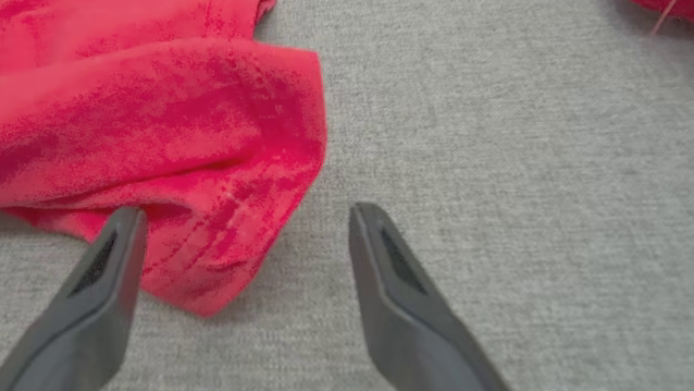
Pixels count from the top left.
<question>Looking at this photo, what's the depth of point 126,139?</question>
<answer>11.4 cm</answer>
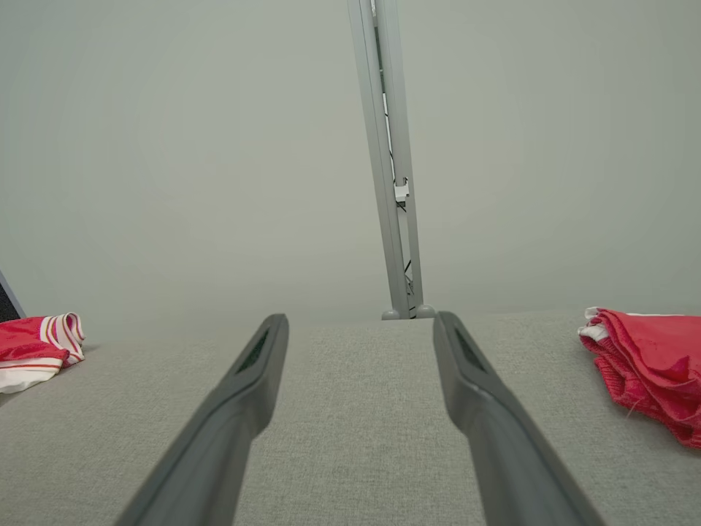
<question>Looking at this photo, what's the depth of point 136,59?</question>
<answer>66.6 cm</answer>
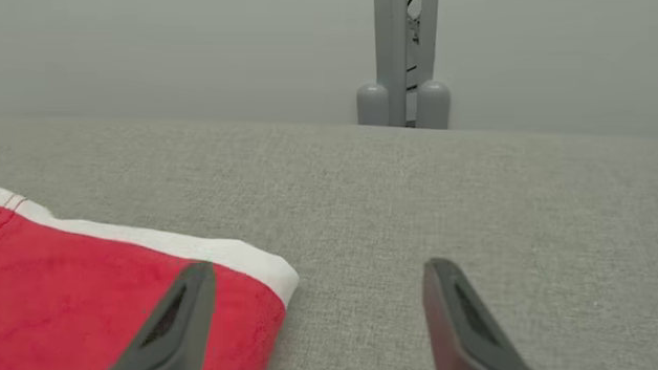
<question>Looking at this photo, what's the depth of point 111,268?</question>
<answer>20.5 cm</answer>
